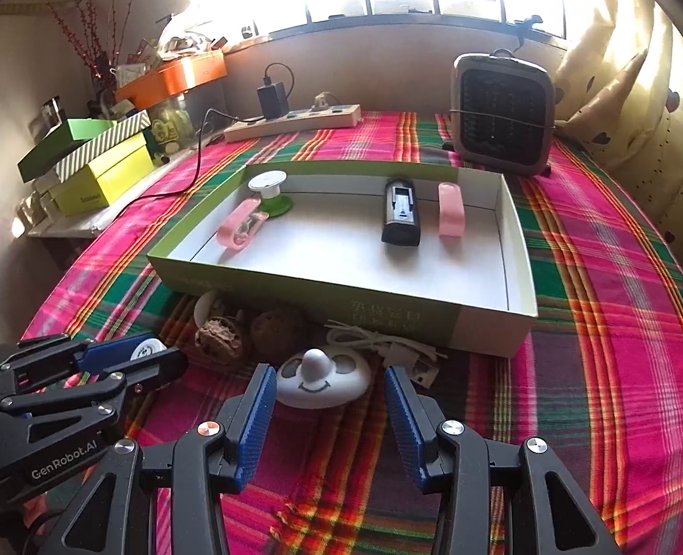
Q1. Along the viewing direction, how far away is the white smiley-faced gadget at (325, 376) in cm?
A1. 11.8 cm.

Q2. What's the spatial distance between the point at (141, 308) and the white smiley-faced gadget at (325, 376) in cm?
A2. 17.4 cm.

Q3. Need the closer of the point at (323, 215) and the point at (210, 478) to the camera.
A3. The point at (210, 478).

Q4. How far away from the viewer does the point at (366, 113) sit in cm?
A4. 51.9 cm.

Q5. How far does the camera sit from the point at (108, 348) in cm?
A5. 12.8 cm.

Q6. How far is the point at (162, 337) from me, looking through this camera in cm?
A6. 17.3 cm.

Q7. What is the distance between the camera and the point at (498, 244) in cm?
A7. 19.4 cm.

